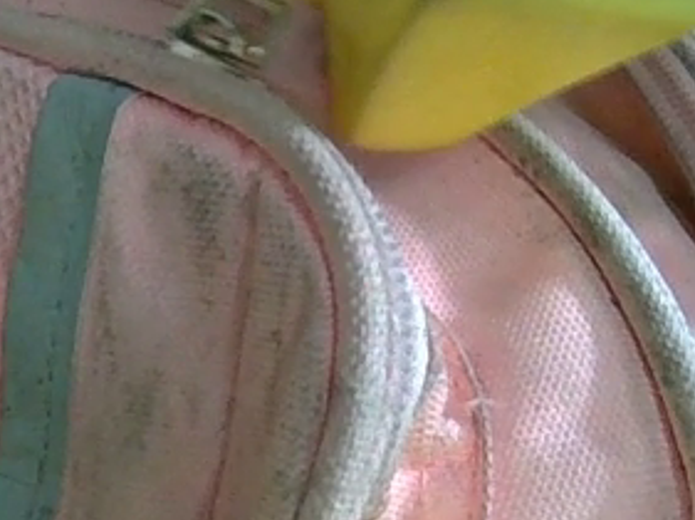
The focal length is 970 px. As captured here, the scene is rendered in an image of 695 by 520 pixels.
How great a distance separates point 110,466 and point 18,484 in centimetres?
1.1

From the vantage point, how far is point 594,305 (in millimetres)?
106

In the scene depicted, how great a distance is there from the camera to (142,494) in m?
0.095

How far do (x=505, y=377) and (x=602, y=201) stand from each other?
0.023 meters

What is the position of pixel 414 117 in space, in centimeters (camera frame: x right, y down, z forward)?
(0.7, -1.6, 10.8)

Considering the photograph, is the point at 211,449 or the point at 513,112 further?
the point at 513,112

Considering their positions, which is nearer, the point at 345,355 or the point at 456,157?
the point at 345,355

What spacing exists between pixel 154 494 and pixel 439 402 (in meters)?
0.030

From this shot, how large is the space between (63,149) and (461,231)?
0.149ft

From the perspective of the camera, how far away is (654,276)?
0.345 ft

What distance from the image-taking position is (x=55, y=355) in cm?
10.1

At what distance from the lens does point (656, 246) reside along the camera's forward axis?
4.33 inches

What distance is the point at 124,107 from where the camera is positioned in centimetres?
10.1

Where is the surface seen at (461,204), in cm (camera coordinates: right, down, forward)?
(1.3, -0.6, 11.3)

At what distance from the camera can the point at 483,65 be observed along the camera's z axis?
9.8cm

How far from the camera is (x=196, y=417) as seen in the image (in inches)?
3.71

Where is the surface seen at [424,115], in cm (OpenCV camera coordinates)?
(0.8, -1.6, 10.8)

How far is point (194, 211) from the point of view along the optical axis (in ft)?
0.318

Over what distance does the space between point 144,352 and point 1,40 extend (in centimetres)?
4.2

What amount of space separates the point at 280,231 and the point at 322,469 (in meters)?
0.024
